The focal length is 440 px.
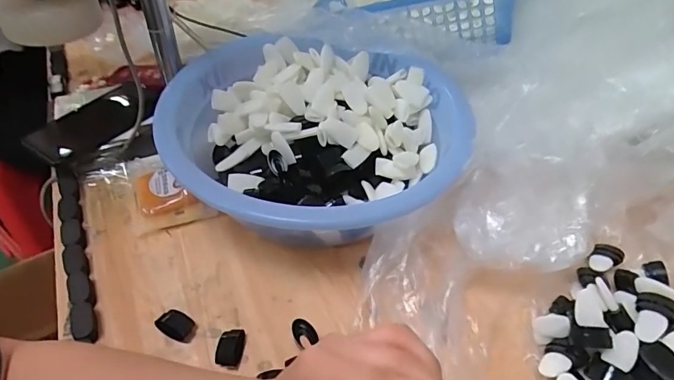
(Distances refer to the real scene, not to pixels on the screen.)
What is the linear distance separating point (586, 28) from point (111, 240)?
606 millimetres

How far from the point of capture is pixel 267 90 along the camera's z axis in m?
0.57

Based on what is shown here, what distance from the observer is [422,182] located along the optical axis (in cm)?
41.1

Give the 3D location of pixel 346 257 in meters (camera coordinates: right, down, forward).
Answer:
(0.011, 0.074, 0.477)

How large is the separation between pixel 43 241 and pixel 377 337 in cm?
100.6

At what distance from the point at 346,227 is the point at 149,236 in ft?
0.81

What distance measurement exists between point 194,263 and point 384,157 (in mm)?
248

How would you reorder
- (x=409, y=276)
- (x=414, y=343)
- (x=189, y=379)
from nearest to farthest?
(x=414, y=343), (x=189, y=379), (x=409, y=276)

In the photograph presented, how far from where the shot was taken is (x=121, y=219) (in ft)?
1.69

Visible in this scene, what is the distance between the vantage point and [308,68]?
590mm

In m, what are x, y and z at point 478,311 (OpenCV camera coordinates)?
(0.144, 0.123, 0.446)

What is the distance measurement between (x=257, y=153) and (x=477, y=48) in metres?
0.32

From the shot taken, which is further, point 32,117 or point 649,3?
point 32,117

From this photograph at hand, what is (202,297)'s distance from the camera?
0.44 metres

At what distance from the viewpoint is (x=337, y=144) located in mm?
547

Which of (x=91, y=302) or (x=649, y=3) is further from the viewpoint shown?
(x=649, y=3)

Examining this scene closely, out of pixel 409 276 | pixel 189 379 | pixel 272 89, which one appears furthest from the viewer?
pixel 272 89

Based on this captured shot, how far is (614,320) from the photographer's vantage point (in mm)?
407

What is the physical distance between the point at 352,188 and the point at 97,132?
35.3cm

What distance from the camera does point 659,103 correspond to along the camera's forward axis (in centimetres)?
50.7

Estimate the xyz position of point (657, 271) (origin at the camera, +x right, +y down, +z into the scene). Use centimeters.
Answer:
(33.8, 8.5, 46.4)

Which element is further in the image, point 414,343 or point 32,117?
point 32,117

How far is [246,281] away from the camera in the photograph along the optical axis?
468 mm
